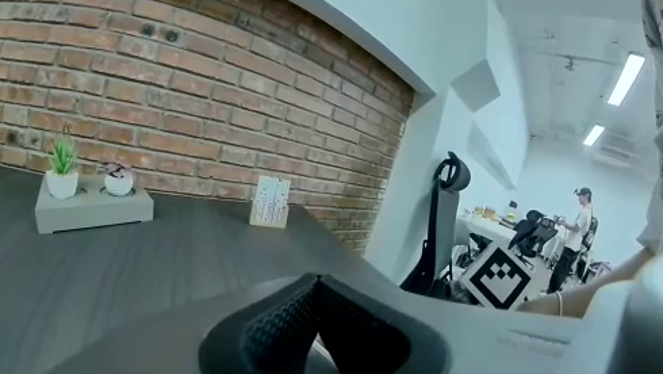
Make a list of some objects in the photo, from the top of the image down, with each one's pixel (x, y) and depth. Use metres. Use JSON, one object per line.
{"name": "white patterned card", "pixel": [269, 205], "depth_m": 0.554}
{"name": "black office chair", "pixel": [432, 274], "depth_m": 0.768}

